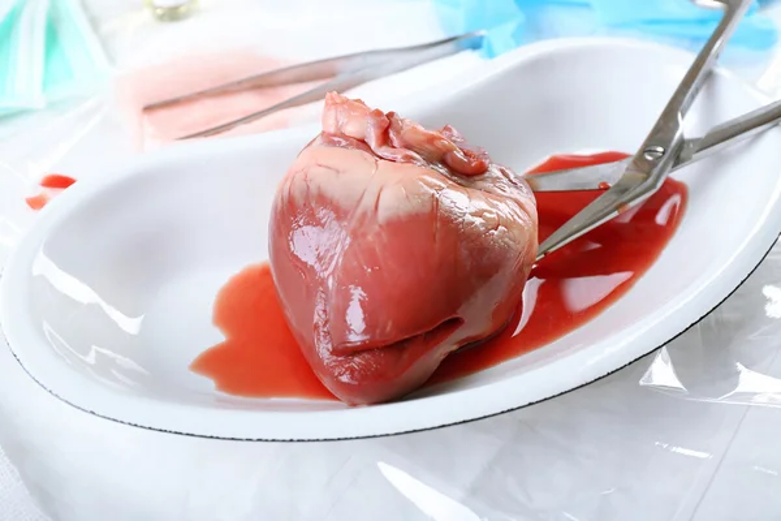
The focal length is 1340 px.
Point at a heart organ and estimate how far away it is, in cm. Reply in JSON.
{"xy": [395, 250], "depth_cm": 40.0}
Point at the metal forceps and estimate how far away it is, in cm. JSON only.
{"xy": [328, 73], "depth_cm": 60.9}
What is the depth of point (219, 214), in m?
0.49
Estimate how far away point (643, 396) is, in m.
0.41
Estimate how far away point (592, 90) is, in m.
0.53
